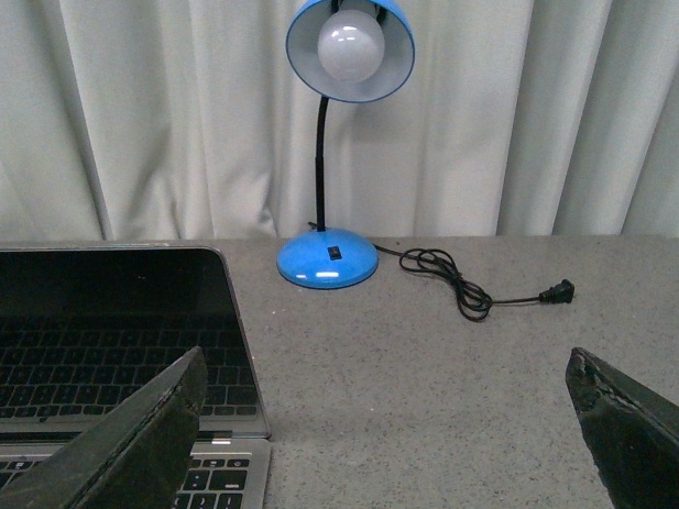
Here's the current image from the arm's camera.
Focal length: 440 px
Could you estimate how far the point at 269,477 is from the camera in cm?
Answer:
33.6cm
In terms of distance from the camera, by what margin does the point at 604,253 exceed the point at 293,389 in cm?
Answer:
21.7cm
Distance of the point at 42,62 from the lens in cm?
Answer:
55.6cm
